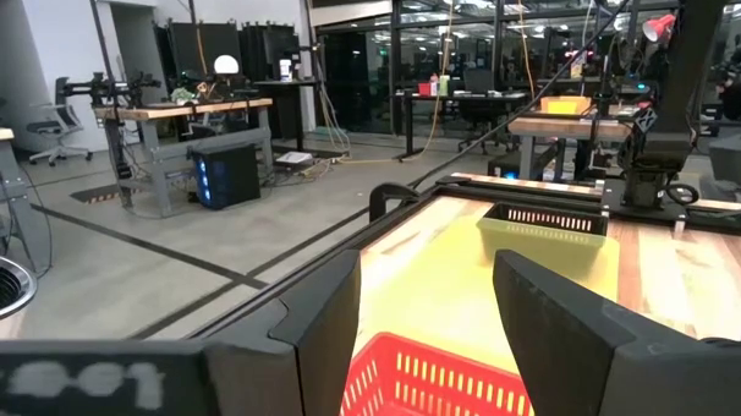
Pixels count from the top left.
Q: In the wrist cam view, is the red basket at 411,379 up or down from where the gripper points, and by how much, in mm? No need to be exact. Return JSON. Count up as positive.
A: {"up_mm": -166}
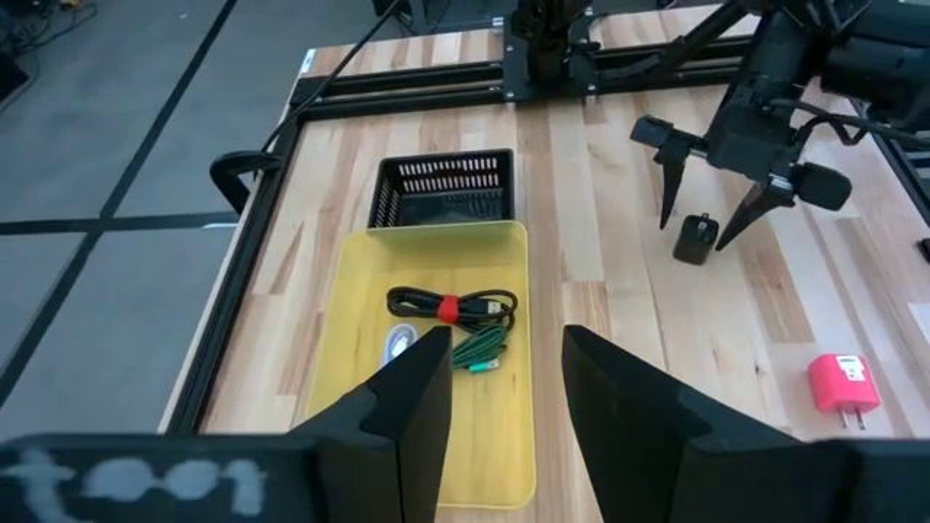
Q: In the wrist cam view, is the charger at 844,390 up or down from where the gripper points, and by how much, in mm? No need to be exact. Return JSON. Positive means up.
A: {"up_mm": -159}
